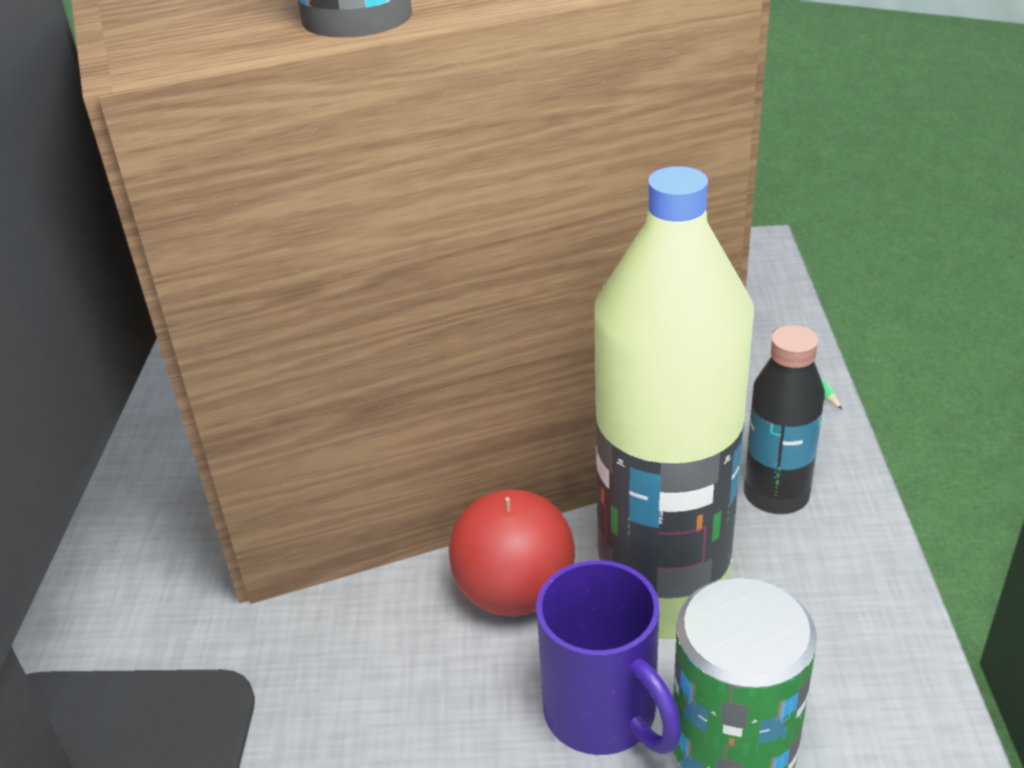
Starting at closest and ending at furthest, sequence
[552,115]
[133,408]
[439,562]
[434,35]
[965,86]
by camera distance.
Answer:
[434,35] < [552,115] < [439,562] < [133,408] < [965,86]

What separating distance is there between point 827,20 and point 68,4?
2.64 m

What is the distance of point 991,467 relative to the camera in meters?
1.91

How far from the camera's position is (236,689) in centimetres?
71.5

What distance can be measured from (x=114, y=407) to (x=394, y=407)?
17.4 cm

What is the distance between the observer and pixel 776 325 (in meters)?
1.01

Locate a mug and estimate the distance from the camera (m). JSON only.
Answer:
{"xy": [603, 682], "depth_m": 0.631}

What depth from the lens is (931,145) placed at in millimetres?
2829

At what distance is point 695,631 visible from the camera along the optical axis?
60.4cm

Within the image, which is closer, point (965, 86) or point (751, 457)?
point (751, 457)

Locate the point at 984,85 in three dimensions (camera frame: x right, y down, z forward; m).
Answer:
(1.290, -0.815, 3.086)

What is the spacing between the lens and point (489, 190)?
0.66 metres

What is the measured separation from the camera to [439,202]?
65.1cm

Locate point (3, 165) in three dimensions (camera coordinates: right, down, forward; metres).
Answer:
(-0.259, -0.111, 0.576)

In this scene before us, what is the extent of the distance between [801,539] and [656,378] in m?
0.26

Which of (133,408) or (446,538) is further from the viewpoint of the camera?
(133,408)

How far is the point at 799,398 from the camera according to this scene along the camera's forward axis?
2.493 feet

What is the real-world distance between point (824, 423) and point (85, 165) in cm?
57.4
